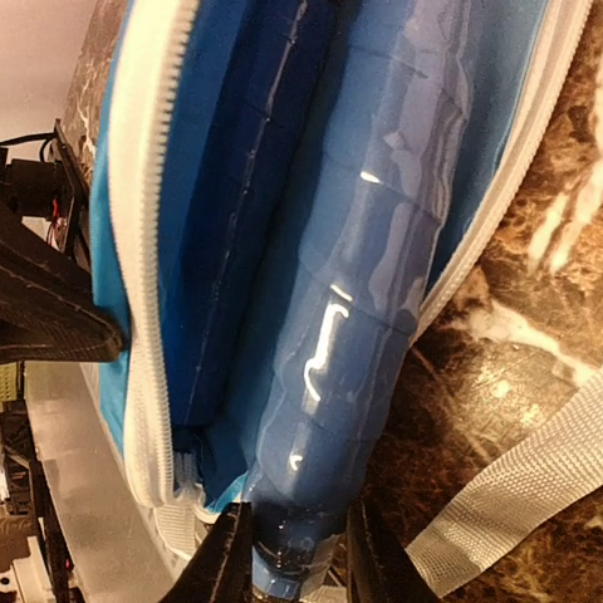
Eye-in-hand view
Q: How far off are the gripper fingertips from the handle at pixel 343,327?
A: 2.0 inches
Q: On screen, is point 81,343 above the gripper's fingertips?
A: yes
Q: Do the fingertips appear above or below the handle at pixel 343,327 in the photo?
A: below
